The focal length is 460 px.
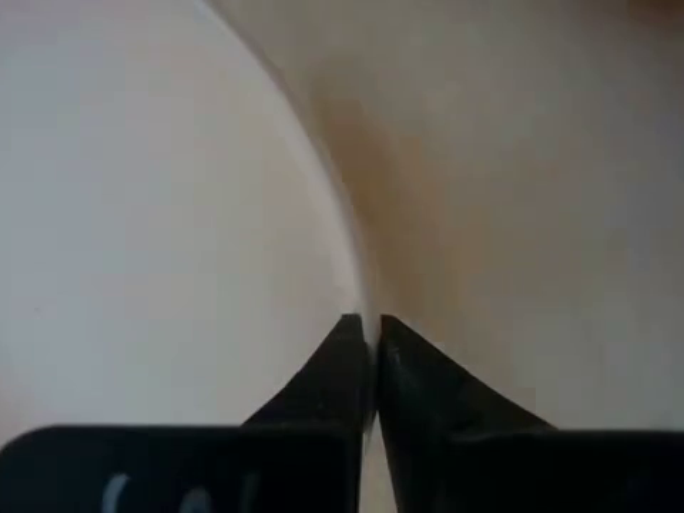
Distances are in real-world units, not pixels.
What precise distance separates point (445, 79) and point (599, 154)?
6.8 cm

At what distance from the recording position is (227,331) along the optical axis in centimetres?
14.0

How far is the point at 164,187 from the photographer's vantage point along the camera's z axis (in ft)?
0.444

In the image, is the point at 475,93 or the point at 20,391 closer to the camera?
the point at 20,391

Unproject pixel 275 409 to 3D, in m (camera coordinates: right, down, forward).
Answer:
(-0.009, 0.021, 0.064)

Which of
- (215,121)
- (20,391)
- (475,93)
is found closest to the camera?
(215,121)

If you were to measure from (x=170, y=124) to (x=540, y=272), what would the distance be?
0.153 m

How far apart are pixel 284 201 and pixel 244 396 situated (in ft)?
0.204

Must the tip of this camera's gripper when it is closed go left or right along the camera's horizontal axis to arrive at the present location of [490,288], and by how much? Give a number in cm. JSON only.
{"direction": "right", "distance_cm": 5.6}

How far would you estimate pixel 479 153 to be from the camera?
7.63 inches

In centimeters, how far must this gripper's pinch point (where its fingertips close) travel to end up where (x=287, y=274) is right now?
3.5

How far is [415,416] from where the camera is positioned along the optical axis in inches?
2.81

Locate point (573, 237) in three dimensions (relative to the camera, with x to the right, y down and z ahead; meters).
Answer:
(0.094, -0.008, 0.188)

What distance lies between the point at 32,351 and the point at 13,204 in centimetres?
5.3

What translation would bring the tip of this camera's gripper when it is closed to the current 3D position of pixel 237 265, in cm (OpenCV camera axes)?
(-3.9, -1.7, 2.5)

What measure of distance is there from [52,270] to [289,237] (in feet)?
0.287

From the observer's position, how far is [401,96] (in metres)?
0.199

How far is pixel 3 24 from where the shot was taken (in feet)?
0.423

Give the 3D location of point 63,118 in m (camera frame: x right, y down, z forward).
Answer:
(-0.084, -0.041, 0.136)

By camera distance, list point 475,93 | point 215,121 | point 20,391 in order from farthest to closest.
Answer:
point 475,93 → point 20,391 → point 215,121

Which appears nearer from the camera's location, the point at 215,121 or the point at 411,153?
the point at 215,121

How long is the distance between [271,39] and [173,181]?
0.111 meters

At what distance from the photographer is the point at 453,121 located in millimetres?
195

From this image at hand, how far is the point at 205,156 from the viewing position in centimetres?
13.0

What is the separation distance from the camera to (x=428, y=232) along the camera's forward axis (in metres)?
0.205

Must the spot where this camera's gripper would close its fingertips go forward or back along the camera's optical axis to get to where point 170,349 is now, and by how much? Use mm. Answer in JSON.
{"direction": "forward", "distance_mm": 38}

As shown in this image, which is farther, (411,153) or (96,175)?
(411,153)
